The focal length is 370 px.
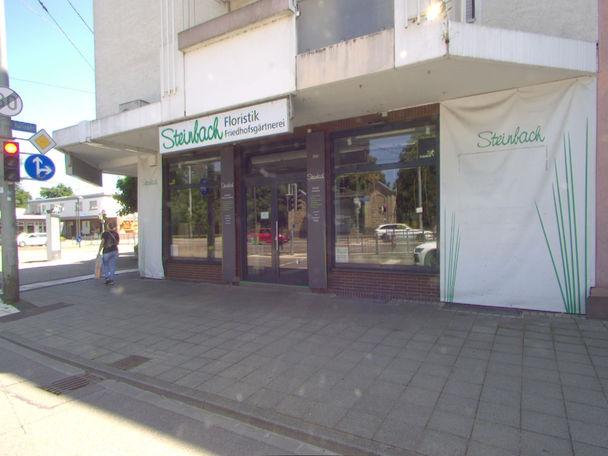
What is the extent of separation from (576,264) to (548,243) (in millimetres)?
438

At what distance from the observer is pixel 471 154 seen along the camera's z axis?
6039 millimetres

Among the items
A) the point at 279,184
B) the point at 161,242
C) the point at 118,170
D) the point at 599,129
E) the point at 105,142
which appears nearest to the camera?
the point at 599,129

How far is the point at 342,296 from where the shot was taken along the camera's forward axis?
23.7 feet

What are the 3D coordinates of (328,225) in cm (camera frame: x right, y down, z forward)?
(49, -4, 736)

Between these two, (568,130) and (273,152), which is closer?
(568,130)

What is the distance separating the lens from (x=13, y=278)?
8023mm

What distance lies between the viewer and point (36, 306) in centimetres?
761

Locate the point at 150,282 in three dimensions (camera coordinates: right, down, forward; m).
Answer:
(-3.89, 1.34, 9.45)

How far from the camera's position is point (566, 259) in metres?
5.40

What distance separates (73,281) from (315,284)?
7.56m

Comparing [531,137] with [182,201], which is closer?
[531,137]

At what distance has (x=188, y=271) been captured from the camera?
946 cm

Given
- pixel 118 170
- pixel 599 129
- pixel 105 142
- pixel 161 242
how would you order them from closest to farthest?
1. pixel 599 129
2. pixel 105 142
3. pixel 161 242
4. pixel 118 170

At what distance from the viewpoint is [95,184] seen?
11933 mm

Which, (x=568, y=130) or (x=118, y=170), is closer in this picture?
(x=568, y=130)

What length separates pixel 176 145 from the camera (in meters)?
7.13

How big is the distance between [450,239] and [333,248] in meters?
2.19

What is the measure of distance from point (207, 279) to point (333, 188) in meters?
3.94

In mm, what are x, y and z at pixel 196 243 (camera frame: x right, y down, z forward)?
(-2879, 410, 10001)

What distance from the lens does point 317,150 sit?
24.1 ft

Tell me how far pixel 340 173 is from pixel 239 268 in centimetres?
316

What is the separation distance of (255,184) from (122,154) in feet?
14.4
